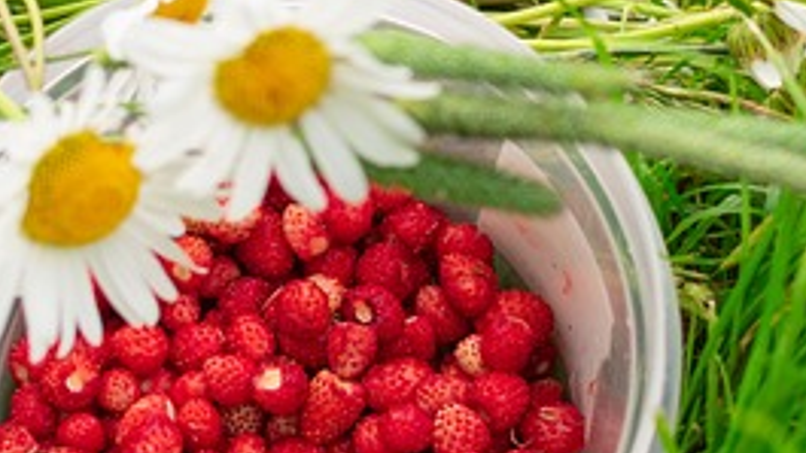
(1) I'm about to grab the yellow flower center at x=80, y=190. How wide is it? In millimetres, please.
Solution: 20 millimetres wide.
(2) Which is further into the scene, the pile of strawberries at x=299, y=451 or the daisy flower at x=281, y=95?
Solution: The pile of strawberries.
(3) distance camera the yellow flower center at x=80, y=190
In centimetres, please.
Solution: Looks like 42.2 centimetres.
